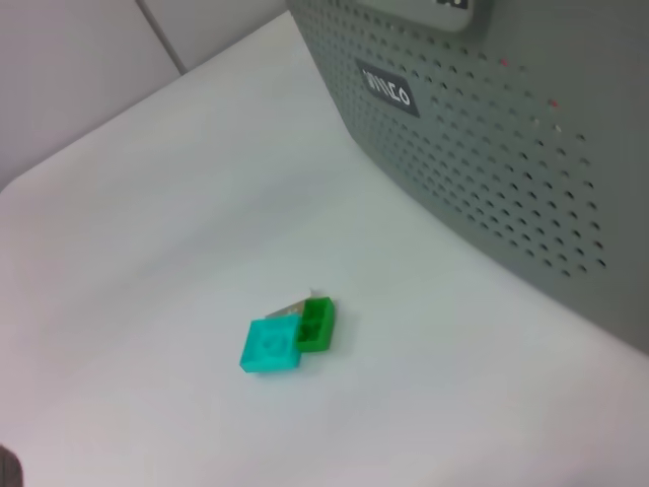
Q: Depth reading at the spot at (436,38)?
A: 0.232 m
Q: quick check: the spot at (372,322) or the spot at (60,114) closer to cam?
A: The spot at (372,322)
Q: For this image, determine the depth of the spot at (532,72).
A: 0.197 m
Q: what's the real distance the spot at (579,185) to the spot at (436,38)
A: 0.076 m
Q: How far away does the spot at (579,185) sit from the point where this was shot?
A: 0.217 m
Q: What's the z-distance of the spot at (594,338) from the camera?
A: 0.285 m
